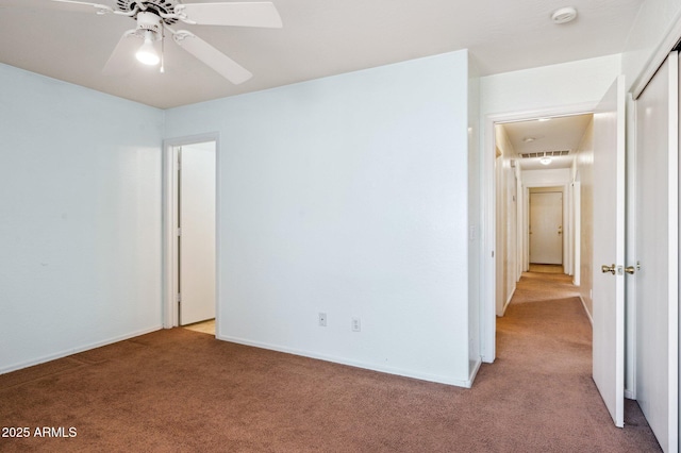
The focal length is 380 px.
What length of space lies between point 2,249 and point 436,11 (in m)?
3.61

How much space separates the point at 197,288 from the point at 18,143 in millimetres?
2234

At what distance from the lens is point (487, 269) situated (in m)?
3.21

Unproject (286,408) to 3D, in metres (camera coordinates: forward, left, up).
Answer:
(2.41, 0.34, -1.15)

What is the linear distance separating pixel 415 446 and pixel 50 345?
3164mm

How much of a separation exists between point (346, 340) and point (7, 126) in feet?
10.6

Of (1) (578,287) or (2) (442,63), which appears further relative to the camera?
(1) (578,287)

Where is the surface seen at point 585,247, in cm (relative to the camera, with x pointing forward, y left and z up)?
(501, -321, -27)

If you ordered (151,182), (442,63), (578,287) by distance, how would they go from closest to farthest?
(442,63) < (151,182) < (578,287)

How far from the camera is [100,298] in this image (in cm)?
368

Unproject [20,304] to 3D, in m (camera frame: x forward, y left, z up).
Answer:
(3.11, 2.60, -0.64)

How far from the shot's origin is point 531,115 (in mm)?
3066

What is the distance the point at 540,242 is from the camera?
1060cm

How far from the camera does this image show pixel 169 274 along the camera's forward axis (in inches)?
168

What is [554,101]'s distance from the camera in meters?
2.99

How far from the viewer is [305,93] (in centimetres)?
338

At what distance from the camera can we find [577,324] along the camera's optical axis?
14.4 feet

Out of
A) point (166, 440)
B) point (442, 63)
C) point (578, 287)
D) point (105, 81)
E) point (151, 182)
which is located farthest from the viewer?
point (578, 287)

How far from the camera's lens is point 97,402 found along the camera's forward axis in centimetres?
250

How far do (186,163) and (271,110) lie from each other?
1.50 m

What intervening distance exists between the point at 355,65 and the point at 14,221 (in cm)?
301

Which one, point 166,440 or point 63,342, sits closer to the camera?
point 166,440

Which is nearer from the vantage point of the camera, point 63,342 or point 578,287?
point 63,342
